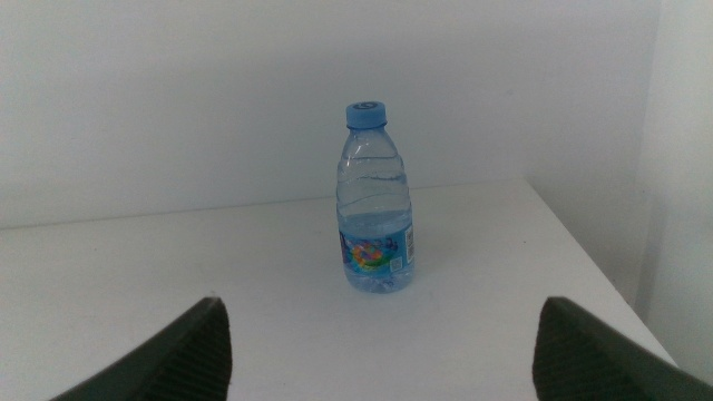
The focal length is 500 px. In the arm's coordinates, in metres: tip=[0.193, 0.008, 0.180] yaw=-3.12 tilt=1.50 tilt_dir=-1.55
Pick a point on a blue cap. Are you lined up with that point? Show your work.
Blue cap: at (364, 111)
Spot straight below the gripper: below the image
Offset right in the image: about -0.002 m
Offset up in the image: about 0.291 m
Image right, in the arm's axes = (cos(yaw), sin(yaw)) = (cos(-3.12), sin(-3.12)) = (-1.000, -0.022)
Image up, in the arm's axes = (-sin(yaw), cos(yaw)) = (0.022, -1.000)
Move = offset right * image right + offset up * image up = -0.002 * (-1.000, -0.022) + 0.291 * (0.022, -1.000) = (0.008, -0.291) m
Target = tip + move = (0.193, 0.008) + (0.008, -0.291) = (0.201, -0.283) m
Distance to move = sqrt(0.008^2 + (-0.291)^2) = 0.291 m
Lined up (within 0.02 m)? 0.291 >= 0.02, so no
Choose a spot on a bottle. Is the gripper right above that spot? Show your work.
Bottle: at (372, 185)
Spot straight below the gripper: below the image
Offset right in the image: about 0.002 m
Offset up in the image: about 0.280 m
Image right, in the arm's axes = (cos(yaw), sin(yaw)) = (cos(-3.12), sin(-3.12)) = (-1.000, -0.022)
Image up, in the arm's axes = (-sin(yaw), cos(yaw)) = (0.022, -1.000)
Move = offset right * image right + offset up * image up = 0.002 * (-1.000, -0.022) + 0.280 * (0.022, -1.000) = (0.004, -0.280) m
Target = tip + move = (0.193, 0.008) + (0.004, -0.280) = (0.197, -0.272) m
Distance to move = sqrt(0.004^2 + (-0.280)^2) = 0.280 m
Lined up (within 0.02 m)? 0.280 >= 0.02, so no
